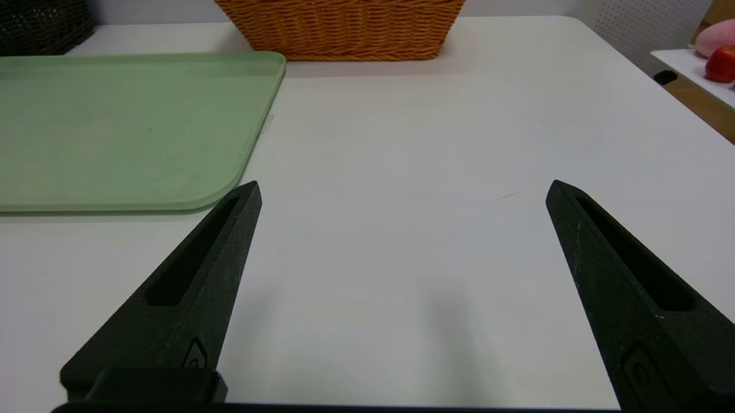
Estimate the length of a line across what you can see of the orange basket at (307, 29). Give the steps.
Real span: about 23.4 cm
Edge pixels: (239, 30), (449, 30)
Span in pixels = 449 - 239 = 210 px
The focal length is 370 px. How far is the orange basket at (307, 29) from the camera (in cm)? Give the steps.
Distance from the camera = focal length * real span / span in pixels = 370 * 23.4 / 210 = 41.2 cm
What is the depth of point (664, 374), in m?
0.072
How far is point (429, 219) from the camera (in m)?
0.250
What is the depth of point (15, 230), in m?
0.251
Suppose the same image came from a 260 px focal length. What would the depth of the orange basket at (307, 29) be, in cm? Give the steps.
Distance from the camera = focal length * real span / span in pixels = 260 * 23.4 / 210 = 29.0 cm
